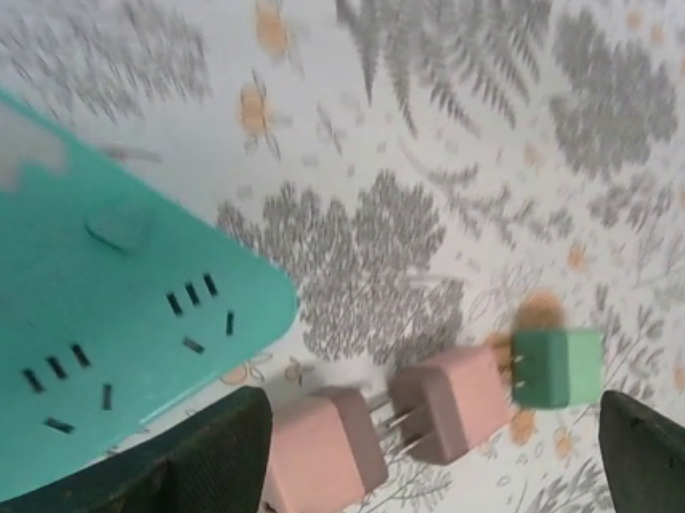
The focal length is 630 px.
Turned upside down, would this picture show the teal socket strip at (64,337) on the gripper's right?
yes
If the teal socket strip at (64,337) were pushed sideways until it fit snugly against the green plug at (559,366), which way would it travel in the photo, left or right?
right
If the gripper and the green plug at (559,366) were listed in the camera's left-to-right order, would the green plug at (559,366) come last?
yes
